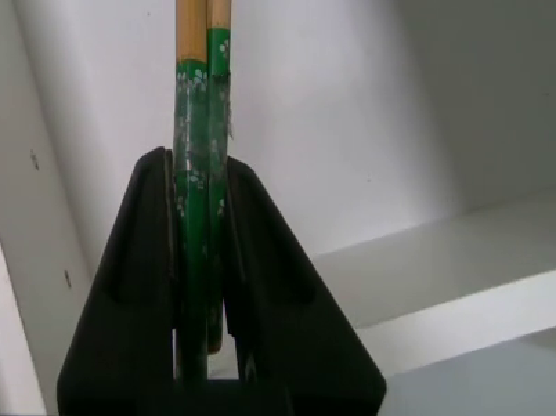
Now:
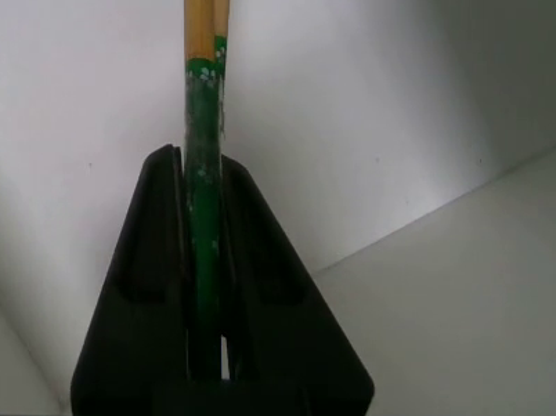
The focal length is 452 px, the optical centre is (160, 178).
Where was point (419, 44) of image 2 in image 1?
[406, 102]
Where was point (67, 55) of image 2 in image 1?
[160, 71]
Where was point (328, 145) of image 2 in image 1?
[331, 160]
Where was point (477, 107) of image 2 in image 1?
[445, 152]
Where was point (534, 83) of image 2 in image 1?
[490, 143]
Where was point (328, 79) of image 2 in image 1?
[337, 114]
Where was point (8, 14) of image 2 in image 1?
[128, 39]
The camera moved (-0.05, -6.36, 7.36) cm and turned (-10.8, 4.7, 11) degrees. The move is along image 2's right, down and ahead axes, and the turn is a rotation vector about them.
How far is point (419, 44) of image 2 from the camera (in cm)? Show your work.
Same point in image 1: (406, 102)
Lens distortion: small
Without the rotation = (406, 102) rotated by (10.8, -4.7, -11) degrees = (346, -28)
Parallax in x = 346 - 419 = -73 px
Pixels from centre = 346 - 160 = 186 px
Depth = (focal length * move right - pixels from centre * move ahead) / parallax = (452 * (-0.05) - 186 * 7.36) / (-73) = (-22.6 - 1368.96) / (-73) = -1391.56 / (-73) = 19.1 cm
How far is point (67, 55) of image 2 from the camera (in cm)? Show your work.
Same point in image 1: (160, 71)
Lens distortion: small
Without the rotation = (160, 71) rotated by (10.8, -4.7, -11) degrees = (91, -19)
Parallax in y = -19 - 55 = -74 px
Pixels from centre = -19 - 178 = -197 px
Depth = (focal length * move down - pixels from centre * move ahead) / parallax = (452 * (-6.36) - (-197) * 7.36) / (-74) = (-2874.72 - (-1449.92)) / (-74) = -1424.8 / (-74) = 19.3 cm
